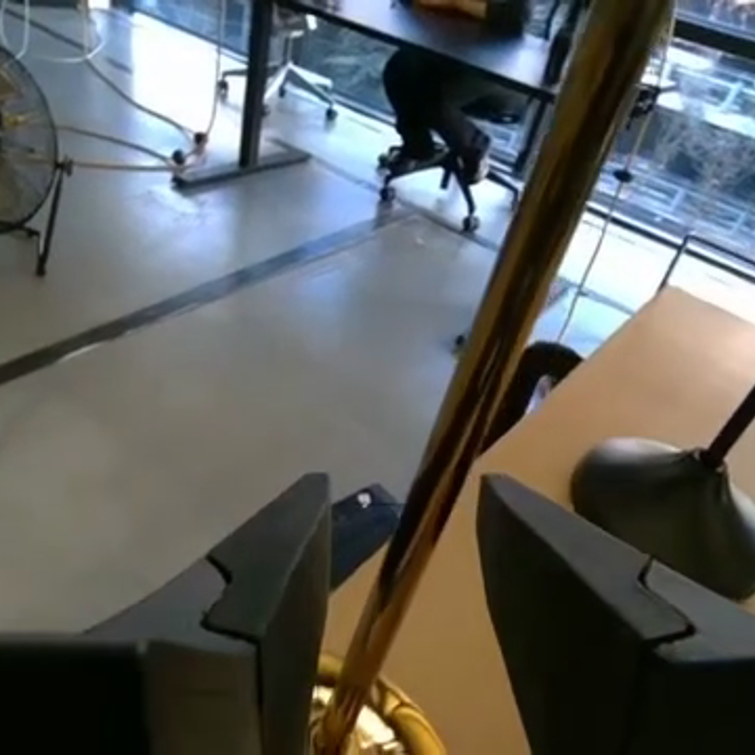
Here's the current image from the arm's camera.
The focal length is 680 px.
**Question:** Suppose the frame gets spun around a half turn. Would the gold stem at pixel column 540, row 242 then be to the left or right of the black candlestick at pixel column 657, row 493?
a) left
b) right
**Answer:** b

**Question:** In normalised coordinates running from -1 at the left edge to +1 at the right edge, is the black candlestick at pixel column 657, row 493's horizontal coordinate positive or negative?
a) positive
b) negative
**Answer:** a

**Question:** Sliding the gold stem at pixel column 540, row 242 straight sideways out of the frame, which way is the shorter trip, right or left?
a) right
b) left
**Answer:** a

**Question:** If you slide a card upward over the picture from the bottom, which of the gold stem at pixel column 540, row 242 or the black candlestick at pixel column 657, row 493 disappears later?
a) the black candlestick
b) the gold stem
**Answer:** b

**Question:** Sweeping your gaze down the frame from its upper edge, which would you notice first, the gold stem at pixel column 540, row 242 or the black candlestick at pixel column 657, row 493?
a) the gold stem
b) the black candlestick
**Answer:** a

